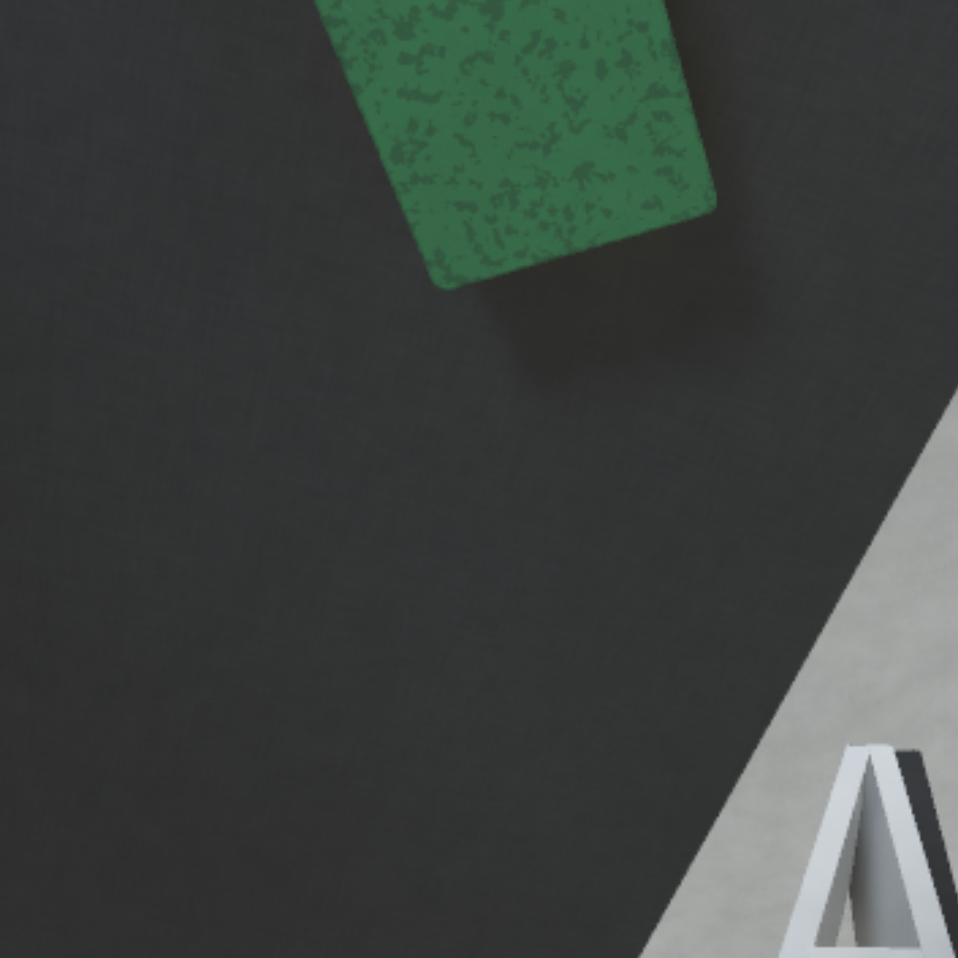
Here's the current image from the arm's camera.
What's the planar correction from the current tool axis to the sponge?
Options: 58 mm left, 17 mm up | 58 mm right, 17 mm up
58 mm left, 17 mm up

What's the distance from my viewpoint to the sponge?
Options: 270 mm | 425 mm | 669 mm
270 mm

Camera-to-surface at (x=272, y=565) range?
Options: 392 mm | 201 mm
392 mm

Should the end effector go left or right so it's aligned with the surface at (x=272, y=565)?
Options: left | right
left

